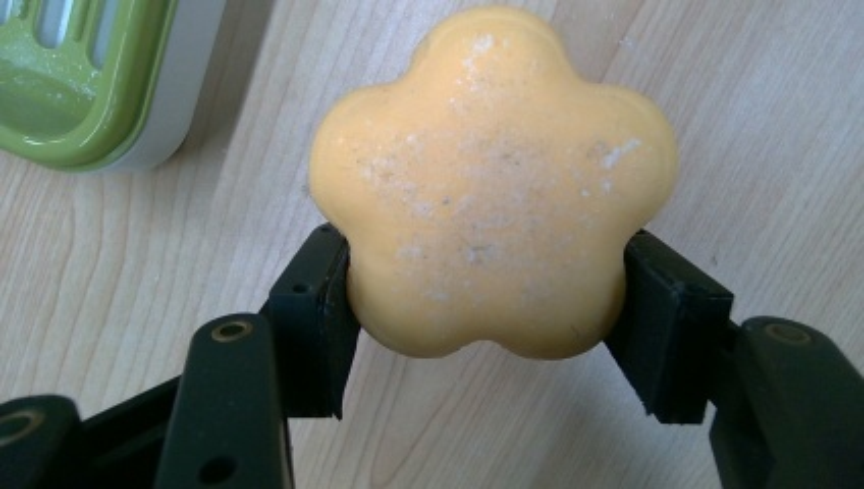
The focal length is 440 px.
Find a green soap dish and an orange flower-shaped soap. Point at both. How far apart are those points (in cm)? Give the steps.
Green soap dish: pixel (115, 102), depth ≈ 10.2 cm
Orange flower-shaped soap: pixel (494, 172), depth ≈ 6.4 cm
Offset across the image ≈ 8.6 cm
Depth offset = 10.2 - 6.4 = 3.8 cm
Distance = sqrt(offset across the image^2 + depth offset^2) = sqrt(8.6^2 + 3.8^2) = 9.4 cm
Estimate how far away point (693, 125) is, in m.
0.126
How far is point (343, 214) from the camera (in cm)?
6.9
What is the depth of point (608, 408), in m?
0.142
